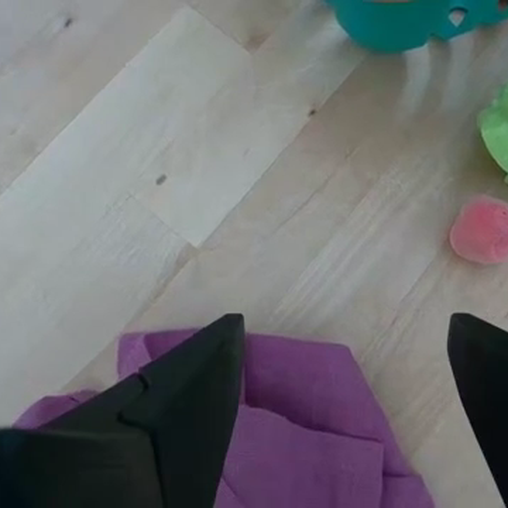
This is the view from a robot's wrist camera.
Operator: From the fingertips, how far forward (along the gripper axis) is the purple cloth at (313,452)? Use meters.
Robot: Roughly 0.050 meters.
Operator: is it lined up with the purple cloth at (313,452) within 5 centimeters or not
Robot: No.
